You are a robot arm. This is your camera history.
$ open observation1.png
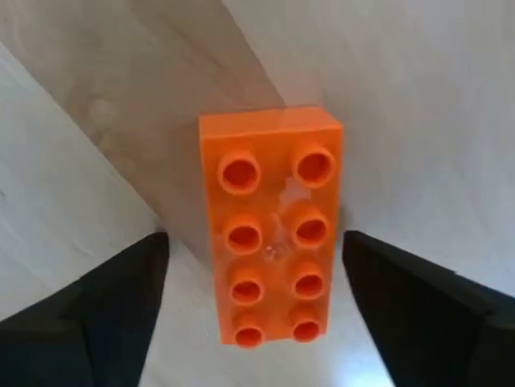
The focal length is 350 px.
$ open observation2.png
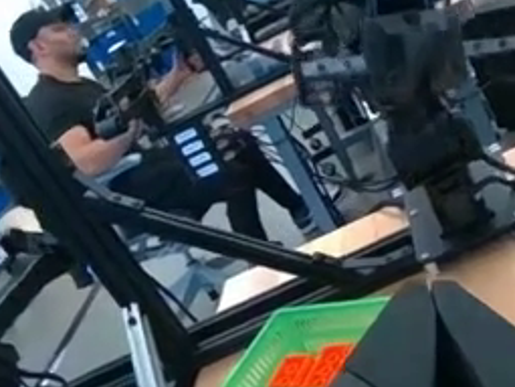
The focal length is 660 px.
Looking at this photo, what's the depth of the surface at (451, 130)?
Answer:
64.1 cm
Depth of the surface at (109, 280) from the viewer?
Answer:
73.2 cm
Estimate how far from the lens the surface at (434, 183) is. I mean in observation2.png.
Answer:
67.2 cm
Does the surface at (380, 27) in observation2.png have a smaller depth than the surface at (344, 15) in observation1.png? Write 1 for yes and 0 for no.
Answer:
0
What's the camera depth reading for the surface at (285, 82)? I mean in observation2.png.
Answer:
192.0 cm
